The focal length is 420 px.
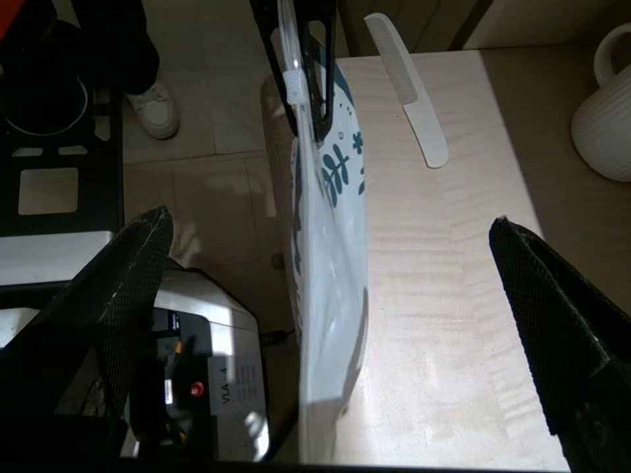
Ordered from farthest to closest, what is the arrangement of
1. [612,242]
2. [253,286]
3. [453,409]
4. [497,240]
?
[253,286]
[612,242]
[453,409]
[497,240]

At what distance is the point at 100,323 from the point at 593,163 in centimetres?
43.8

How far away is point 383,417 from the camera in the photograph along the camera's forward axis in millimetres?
307

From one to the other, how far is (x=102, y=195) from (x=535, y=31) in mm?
482

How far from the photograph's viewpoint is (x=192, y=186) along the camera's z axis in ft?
3.789

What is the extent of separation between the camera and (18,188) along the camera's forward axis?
451 millimetres

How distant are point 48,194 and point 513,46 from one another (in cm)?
51.8

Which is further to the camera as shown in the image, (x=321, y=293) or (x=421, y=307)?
(x=421, y=307)

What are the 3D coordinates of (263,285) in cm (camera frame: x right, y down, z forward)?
(-13.6, 12.6, 109.1)

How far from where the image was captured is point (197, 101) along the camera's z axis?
1242 millimetres

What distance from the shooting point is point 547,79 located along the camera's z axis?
424 millimetres

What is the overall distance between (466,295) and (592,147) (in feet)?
0.597

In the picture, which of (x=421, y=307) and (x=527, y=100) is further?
(x=527, y=100)

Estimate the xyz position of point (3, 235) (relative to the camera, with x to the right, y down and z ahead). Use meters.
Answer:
(-0.328, -0.001, 0.427)

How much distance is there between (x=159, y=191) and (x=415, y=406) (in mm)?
1001

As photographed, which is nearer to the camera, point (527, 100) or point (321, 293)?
point (321, 293)

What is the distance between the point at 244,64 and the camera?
130.3 cm

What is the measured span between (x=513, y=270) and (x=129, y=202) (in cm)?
116.3

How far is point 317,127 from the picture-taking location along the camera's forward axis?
19.2 centimetres

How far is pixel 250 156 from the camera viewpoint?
3.953ft

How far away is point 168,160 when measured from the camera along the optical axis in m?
1.173

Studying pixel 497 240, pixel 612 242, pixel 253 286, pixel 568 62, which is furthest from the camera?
pixel 253 286

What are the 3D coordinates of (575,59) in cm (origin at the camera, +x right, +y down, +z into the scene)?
(26.4, -18.0, 43.7)
